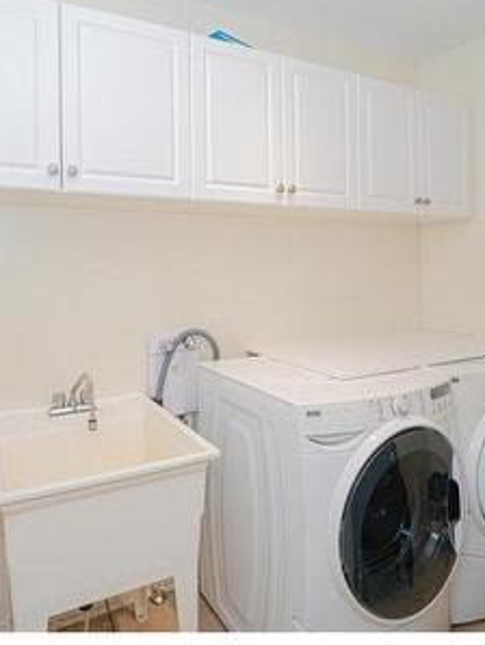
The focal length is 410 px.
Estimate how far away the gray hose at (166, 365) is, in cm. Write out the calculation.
Opposite edges: (151, 396), (218, 343)
Actual span ≈ 36.6 cm
Span in pixels = √((218 − 151)² + (396 − 343)²) = 85 px
Distance from the camera = focal length × actual span ÷ span in pixels = 410 × 36.6 ÷ 85 = 176.5 cm
